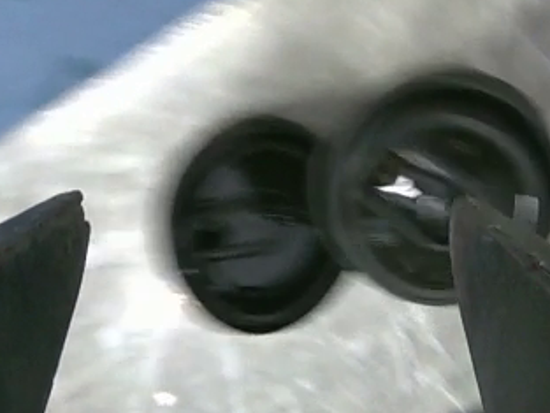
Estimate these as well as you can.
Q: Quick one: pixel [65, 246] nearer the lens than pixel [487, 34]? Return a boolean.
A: True
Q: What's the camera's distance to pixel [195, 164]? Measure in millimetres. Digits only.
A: 290
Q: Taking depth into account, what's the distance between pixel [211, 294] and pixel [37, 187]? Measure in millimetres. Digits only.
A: 157
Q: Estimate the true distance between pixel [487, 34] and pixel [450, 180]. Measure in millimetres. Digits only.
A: 114
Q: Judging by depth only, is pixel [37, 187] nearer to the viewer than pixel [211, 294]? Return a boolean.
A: False
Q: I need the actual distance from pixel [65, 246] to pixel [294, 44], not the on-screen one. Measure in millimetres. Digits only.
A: 224
